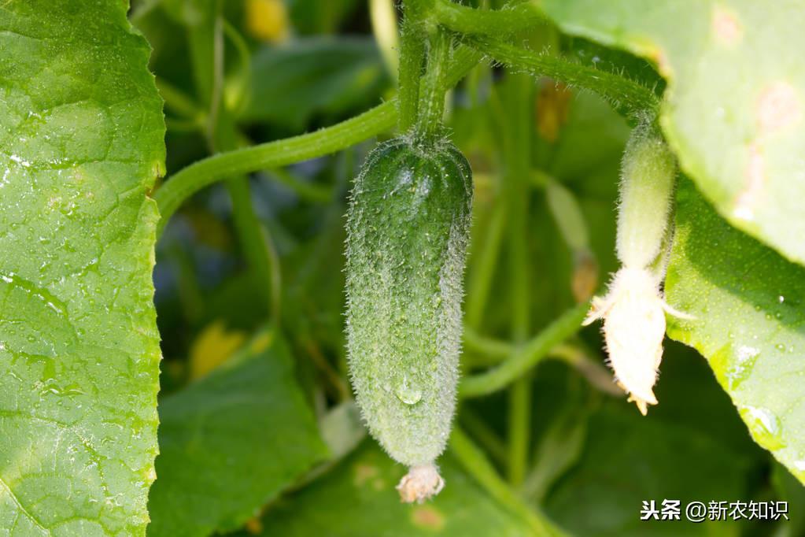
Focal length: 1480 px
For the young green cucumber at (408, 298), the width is 2.6 cm.
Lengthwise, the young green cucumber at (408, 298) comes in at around 8.5 cm.
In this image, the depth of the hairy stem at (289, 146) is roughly 38.3 cm.
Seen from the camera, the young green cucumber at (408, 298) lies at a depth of 34.7 cm.
